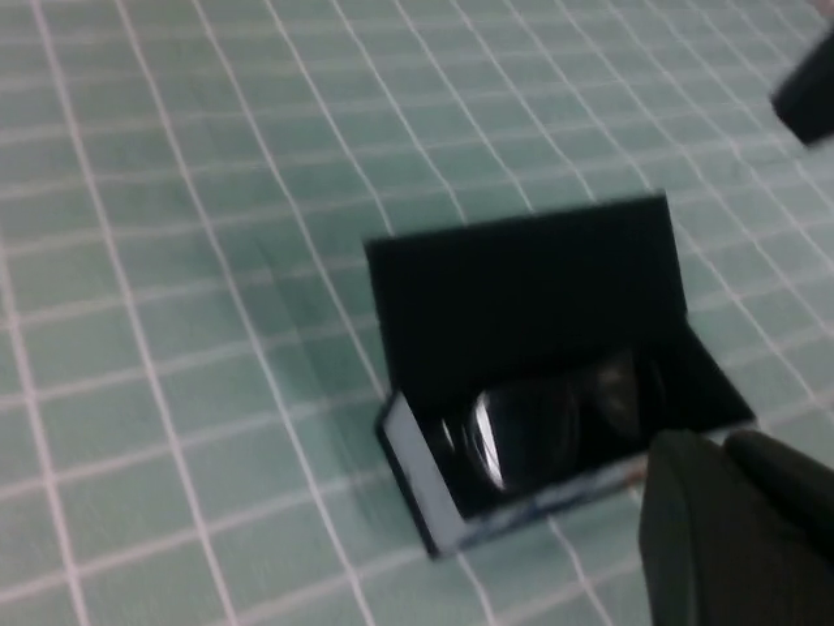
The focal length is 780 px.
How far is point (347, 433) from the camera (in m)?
0.323
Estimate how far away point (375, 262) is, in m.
0.315
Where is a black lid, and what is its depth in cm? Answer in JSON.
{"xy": [478, 303], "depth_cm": 33.1}
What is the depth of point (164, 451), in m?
0.300
